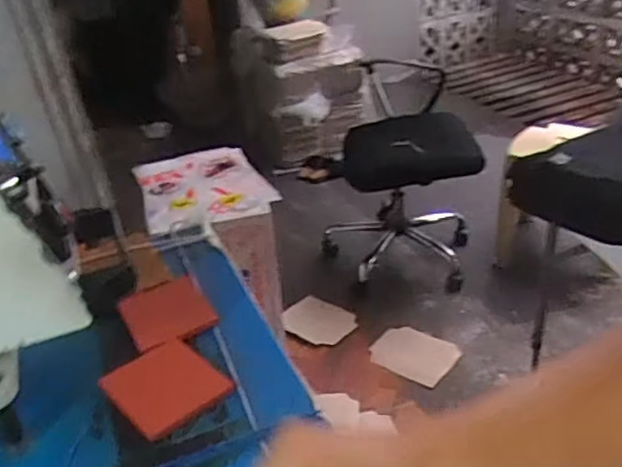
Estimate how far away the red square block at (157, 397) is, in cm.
51.2
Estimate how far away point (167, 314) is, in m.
0.591
